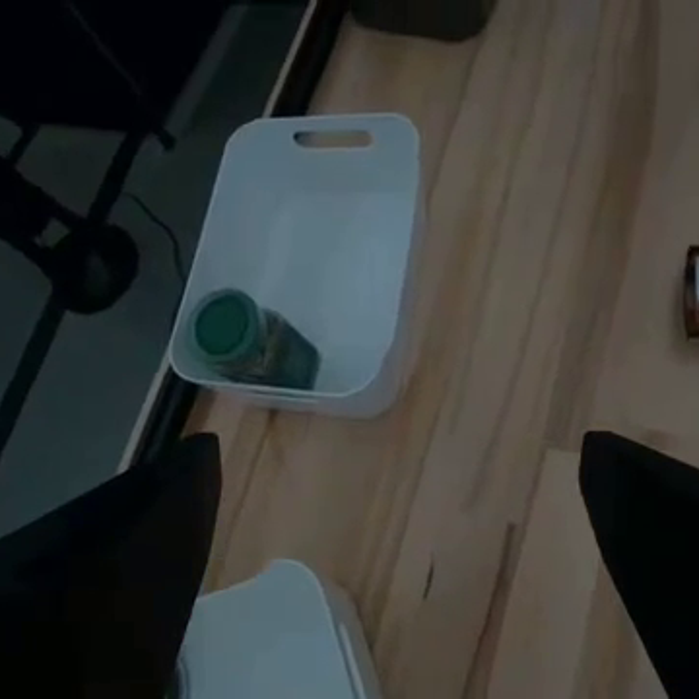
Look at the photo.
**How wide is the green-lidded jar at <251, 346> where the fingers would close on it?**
1.8 inches

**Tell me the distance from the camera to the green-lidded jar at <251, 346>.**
13.7 inches

